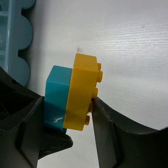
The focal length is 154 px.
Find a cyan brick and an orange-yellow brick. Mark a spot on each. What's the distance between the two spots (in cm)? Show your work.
Cyan brick: pixel (57, 99), depth: about 13.0 cm
Orange-yellow brick: pixel (81, 91), depth: about 12.4 cm
Difference across the image: about 2.1 cm
Depth difference = 13.0 - 12.4 = 0.6 cm
Straight-line distance = sqrt(difference across the image^2 + depth difference^2) = sqrt(2.1^2 + 0.6^2) = 2.2 cm
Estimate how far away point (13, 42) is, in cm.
40.3
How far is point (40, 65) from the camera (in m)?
0.45
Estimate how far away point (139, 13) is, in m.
0.26
